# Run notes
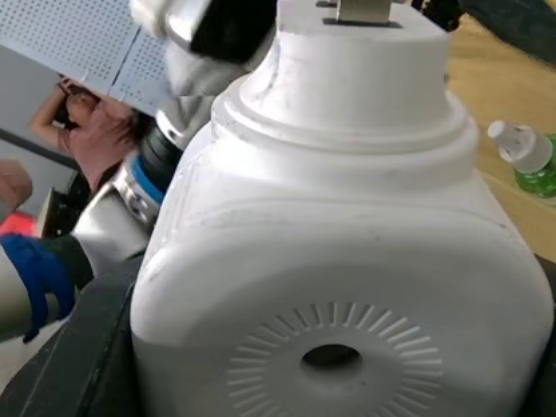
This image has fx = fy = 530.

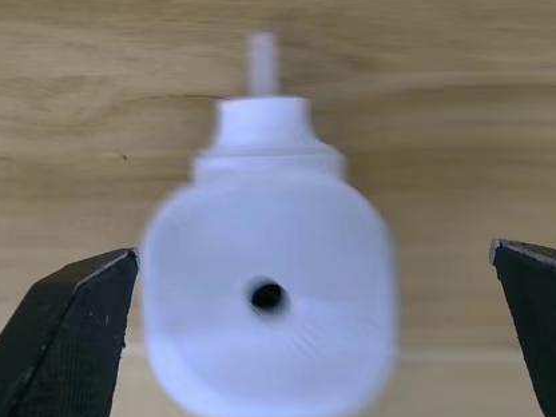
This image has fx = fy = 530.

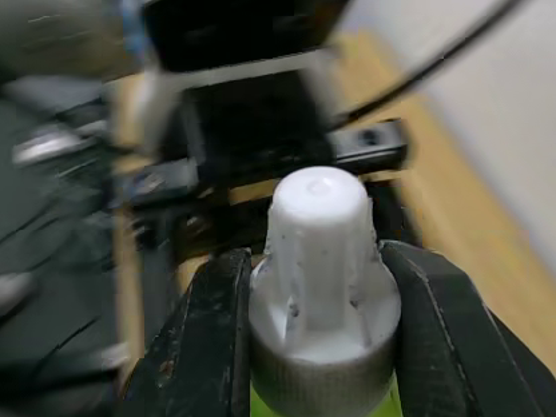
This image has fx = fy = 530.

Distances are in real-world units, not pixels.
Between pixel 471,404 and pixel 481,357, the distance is 0.7 centimetres.
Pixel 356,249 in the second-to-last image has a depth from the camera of 10.9 centimetres.
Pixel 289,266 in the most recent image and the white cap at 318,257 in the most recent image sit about 0.5 centimetres from each other.
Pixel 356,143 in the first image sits 6.2 centimetres from the camera.
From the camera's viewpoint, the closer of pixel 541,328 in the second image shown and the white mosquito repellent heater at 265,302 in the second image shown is pixel 541,328 in the second image shown.
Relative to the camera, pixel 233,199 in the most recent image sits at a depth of 13.7 centimetres.
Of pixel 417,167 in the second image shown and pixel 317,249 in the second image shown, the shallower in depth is pixel 317,249 in the second image shown.
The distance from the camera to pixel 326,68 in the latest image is 14.8 centimetres.
